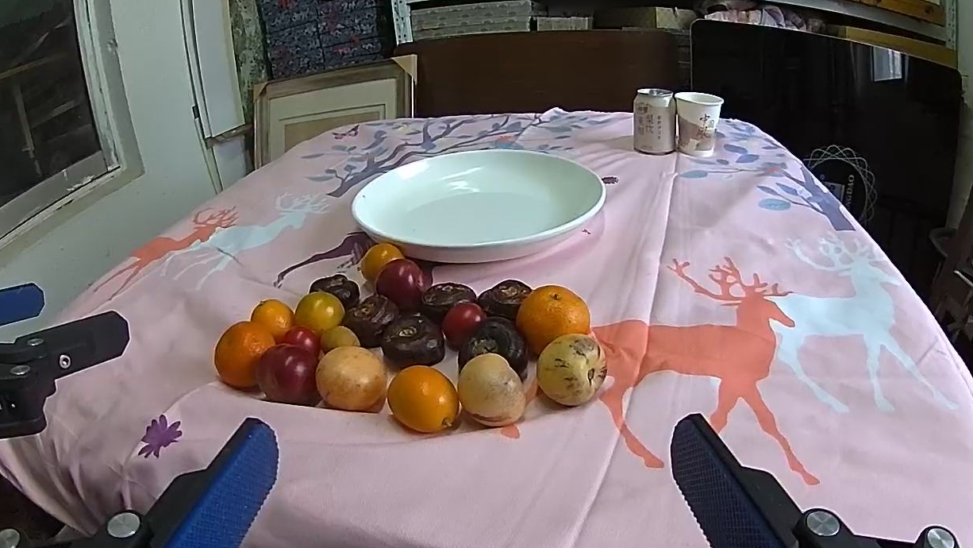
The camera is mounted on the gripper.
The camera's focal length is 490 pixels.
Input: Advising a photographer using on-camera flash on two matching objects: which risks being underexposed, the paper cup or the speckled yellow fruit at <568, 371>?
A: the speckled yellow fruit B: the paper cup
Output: B
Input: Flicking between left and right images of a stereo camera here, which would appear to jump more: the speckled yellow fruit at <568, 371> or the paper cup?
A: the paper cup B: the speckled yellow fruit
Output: B
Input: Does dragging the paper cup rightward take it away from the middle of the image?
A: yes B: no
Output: A
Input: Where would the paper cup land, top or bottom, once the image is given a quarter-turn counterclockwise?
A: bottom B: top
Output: B
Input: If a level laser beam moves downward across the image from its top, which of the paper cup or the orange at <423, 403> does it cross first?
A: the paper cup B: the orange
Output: A
